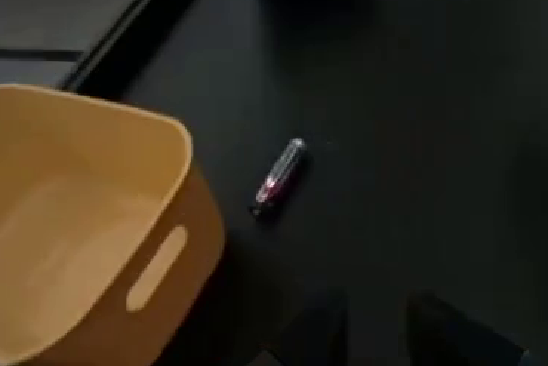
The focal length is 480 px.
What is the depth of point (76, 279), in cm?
23.1
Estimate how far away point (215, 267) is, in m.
0.219
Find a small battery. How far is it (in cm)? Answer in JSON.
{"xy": [283, 174], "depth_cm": 23.0}
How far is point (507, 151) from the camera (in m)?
0.217
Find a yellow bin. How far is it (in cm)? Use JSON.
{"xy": [39, 234], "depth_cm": 25.2}
